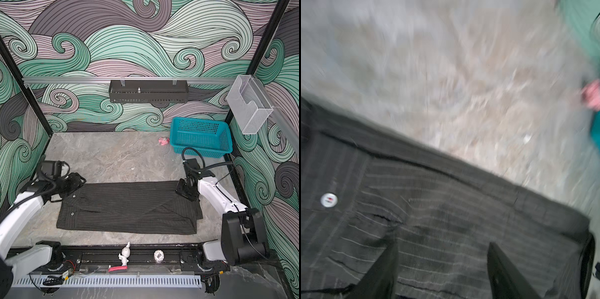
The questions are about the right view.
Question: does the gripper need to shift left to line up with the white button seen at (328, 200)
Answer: yep

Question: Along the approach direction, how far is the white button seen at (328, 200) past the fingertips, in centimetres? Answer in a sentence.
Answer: In the gripper's forward direction, the gap from the tips to the white button seen at (328, 200) measures 7 centimetres.

